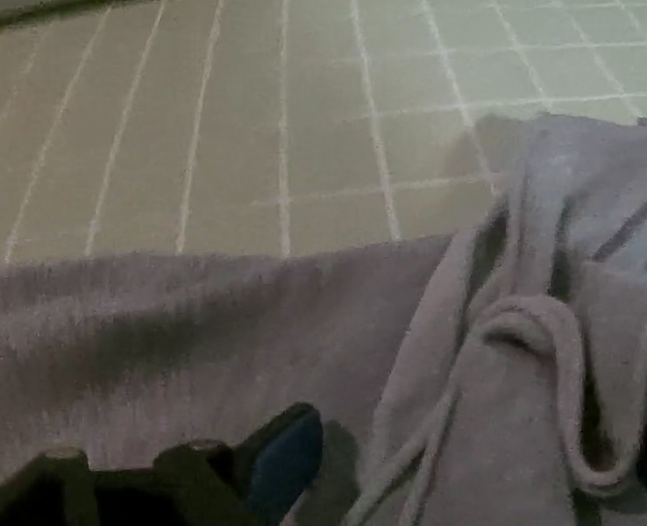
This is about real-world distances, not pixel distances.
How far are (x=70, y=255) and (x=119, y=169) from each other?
4.6 centimetres

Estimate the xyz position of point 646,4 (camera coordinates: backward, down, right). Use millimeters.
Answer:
(-317, -149, 176)

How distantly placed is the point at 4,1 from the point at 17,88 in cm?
6.5

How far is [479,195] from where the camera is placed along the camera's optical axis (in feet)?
0.746

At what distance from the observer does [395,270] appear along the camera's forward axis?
0.171 metres

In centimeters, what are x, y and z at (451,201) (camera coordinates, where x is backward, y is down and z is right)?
(-22.7, -2.2, 4.5)

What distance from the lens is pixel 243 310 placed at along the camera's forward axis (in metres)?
0.170

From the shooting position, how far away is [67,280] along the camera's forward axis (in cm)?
18.8

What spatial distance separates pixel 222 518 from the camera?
77 millimetres

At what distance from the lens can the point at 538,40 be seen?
0.294 m

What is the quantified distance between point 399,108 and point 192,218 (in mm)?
97

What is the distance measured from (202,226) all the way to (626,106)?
0.596ft

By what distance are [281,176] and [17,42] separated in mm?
230

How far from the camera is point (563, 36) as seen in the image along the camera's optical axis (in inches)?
11.66

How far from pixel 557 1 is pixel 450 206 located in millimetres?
175

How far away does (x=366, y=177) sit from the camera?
0.240 metres

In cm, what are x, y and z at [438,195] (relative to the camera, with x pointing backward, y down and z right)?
(-22.9, -2.4, 4.1)

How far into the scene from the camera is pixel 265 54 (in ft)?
1.001
